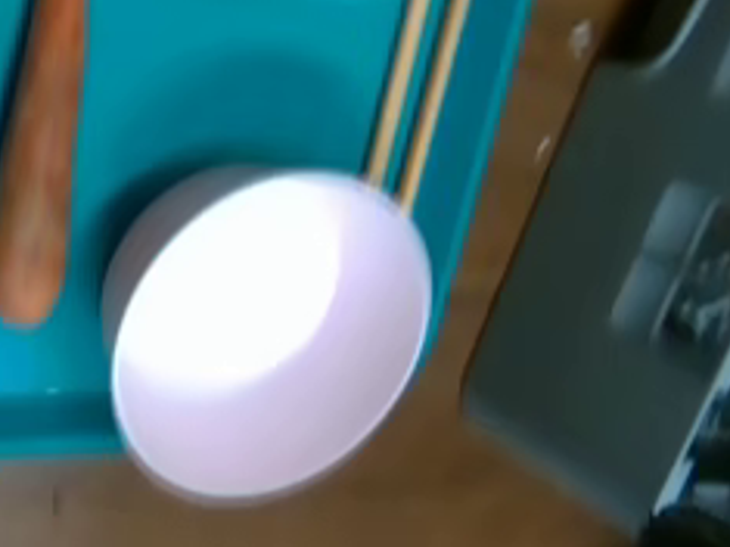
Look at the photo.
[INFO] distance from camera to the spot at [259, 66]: 14 inches.
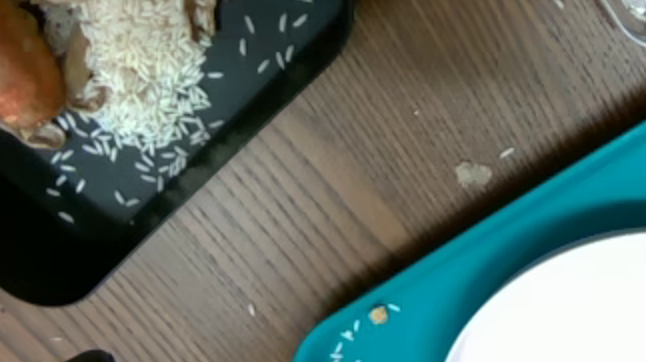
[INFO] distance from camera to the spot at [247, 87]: 11 inches.
